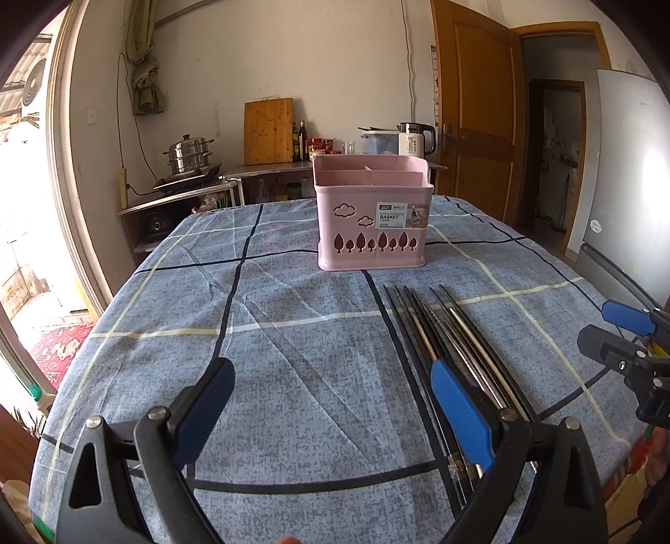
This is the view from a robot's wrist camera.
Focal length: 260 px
Q1. Which one is more distant from the lens: the spot at pixel (158, 336) or the spot at pixel (314, 158)? Reply in plain English.
A1. The more distant is the spot at pixel (314, 158).

Q2. Which one is more distant from the lens: the spot at pixel (273, 351) or the spot at pixel (292, 407)? Reply in plain English.
A2. The more distant is the spot at pixel (273, 351).

Q3. Which one is more distant from the lens: the spot at pixel (273, 505) or the spot at pixel (329, 265)? Reply in plain English.
A3. The more distant is the spot at pixel (329, 265).

Q4. Where along the depth axis is the spot at pixel (448, 86), counting from the camera (cm)? Reply in plain English.
A4. About 104.0 centimetres from the camera.

Q5. Distance, the spot at pixel (273, 505) to the spot at pixel (273, 351) (cm)? Reply in plain English.
A5. Roughly 13.0 centimetres in a straight line.

Q6. What distance is there between the spot at pixel (448, 86) and the spot at pixel (314, 158) (cm)? Reply in plain English.
A6. Looks like 143.4 centimetres.

